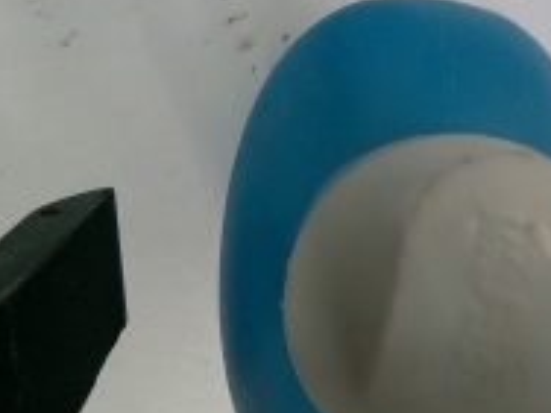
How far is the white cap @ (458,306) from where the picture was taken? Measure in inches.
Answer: Roughly 2.0 in.
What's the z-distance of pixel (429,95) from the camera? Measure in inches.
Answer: Roughly 3.1 in.
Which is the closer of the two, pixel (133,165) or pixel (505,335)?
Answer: Pixel (505,335).
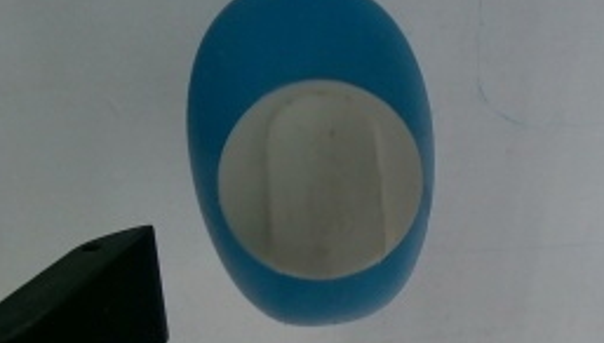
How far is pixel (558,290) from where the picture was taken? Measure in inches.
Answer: Roughly 11.3 in.
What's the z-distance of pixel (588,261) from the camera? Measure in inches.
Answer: Roughly 11.2 in.
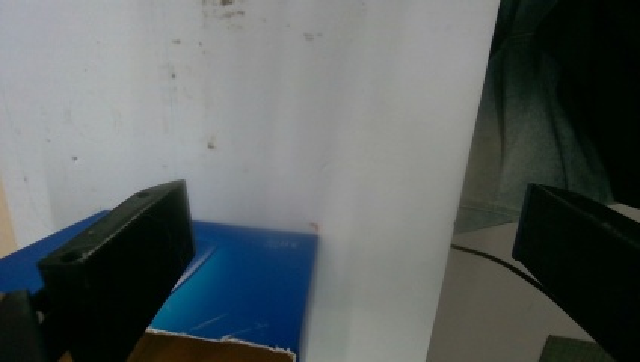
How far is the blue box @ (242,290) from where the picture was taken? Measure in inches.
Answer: Roughly 10.1 in.
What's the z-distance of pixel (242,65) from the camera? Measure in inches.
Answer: Roughly 12.3 in.
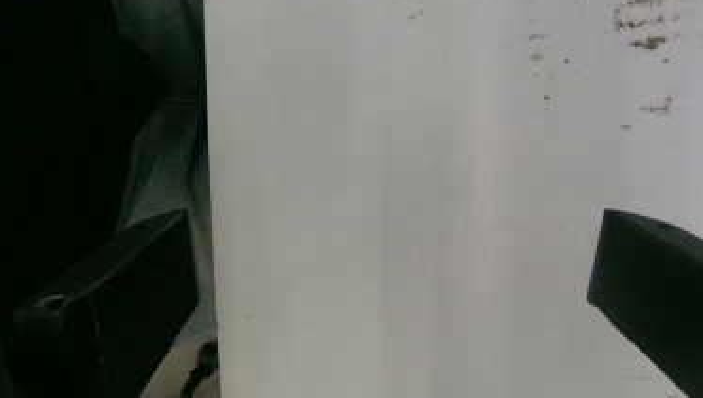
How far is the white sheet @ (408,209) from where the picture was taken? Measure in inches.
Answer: Roughly 8.6 in.
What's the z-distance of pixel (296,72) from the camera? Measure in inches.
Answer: Roughly 9.0 in.
